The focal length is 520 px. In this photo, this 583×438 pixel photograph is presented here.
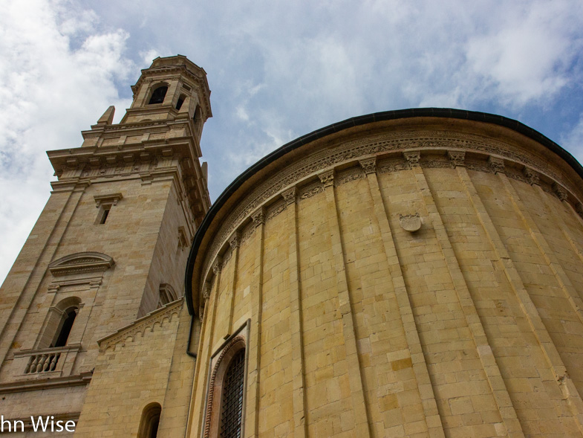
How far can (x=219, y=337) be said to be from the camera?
43.7 ft

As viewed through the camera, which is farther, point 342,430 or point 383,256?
point 383,256

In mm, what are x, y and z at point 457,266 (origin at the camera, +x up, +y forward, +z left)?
(-949, 10359, -3320)

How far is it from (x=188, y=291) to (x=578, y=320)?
1142 cm

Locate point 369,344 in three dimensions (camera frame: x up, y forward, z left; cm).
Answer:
(-228, 951, -142)

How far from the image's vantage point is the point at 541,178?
14.2 m

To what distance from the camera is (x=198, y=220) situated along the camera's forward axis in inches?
1229

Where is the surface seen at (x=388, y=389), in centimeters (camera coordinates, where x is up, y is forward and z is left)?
(-284, 873, -162)

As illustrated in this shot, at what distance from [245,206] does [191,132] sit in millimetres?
15654

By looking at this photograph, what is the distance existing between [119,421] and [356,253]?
8.37 meters

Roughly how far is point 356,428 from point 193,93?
103 ft

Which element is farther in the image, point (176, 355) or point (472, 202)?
point (176, 355)

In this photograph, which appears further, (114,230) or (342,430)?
(114,230)

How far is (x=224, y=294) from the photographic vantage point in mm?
14360

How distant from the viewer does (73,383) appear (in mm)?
16993

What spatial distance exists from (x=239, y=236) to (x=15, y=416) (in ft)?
29.4

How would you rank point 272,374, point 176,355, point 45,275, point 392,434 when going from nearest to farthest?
1. point 392,434
2. point 272,374
3. point 176,355
4. point 45,275

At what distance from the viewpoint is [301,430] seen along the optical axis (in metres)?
8.99

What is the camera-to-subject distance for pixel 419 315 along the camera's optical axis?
9.67m

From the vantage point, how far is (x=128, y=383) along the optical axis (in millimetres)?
15503

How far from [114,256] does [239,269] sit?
9.76m

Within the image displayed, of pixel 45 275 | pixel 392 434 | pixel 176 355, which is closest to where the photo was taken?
pixel 392 434

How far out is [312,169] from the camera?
1427 cm
